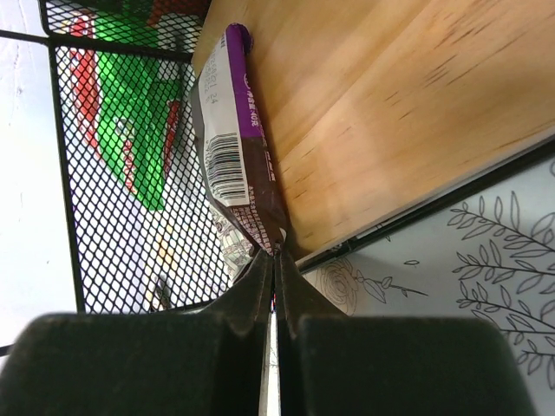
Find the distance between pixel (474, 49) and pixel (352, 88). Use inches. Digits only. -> 1.5
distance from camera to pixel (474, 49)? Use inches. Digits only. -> 3.0
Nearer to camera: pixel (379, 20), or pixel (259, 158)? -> pixel (379, 20)
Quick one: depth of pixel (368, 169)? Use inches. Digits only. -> 4.2
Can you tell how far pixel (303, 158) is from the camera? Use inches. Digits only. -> 5.2
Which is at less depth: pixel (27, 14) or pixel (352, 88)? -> pixel (352, 88)
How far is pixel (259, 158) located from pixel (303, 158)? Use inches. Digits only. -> 0.8
